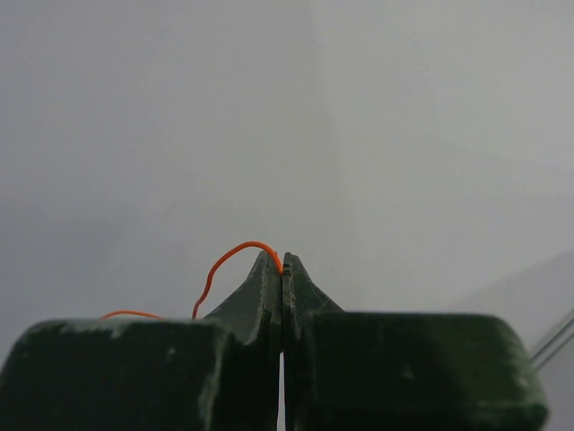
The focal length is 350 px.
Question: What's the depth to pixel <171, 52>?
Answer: Approx. 258 millimeters.

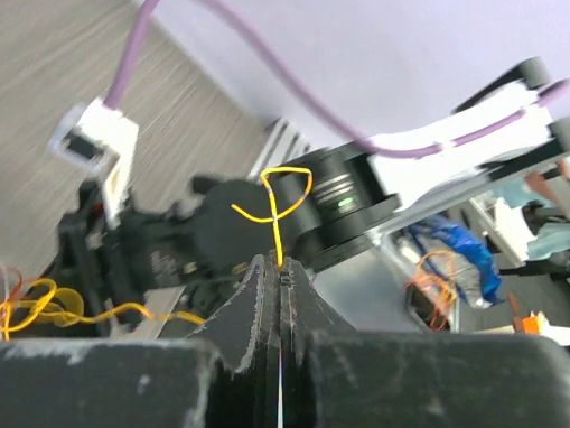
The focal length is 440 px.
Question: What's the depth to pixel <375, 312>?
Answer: Approx. 768 millimeters.

